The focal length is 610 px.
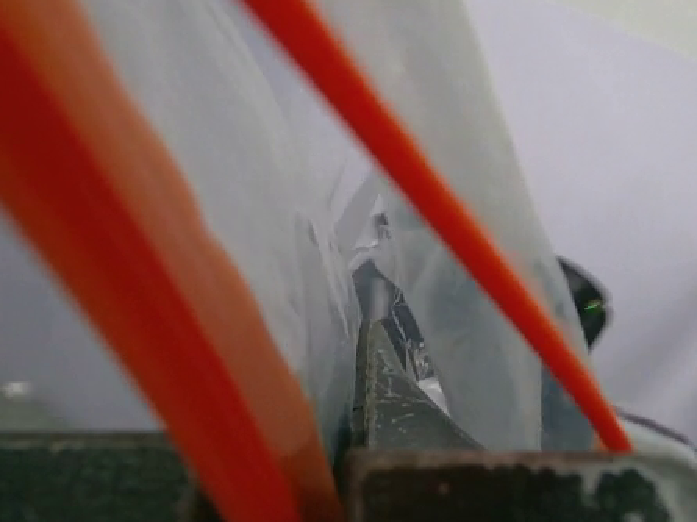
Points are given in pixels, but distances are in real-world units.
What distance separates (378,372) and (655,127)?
1.786 feet

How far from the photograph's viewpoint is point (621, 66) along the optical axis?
55.1cm

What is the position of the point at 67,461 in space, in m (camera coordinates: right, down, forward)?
(-0.016, 0.011, 0.035)

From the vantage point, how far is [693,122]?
0.544m

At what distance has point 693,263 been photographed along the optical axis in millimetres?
559

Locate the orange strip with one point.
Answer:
(122, 288)

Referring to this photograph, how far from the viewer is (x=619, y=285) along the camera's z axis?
57.8 cm

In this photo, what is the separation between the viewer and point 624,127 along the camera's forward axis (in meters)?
0.557

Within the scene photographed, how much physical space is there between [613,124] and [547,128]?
60 millimetres

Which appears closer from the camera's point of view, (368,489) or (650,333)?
(368,489)

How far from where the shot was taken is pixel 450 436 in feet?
0.263

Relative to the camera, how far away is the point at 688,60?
0.540 metres

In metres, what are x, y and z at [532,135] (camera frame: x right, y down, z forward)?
(0.178, -0.122, 0.581)

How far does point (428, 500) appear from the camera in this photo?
3.2 centimetres

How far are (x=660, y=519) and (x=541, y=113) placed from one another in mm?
593

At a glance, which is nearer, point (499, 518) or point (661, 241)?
point (499, 518)

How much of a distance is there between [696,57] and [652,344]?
273 millimetres
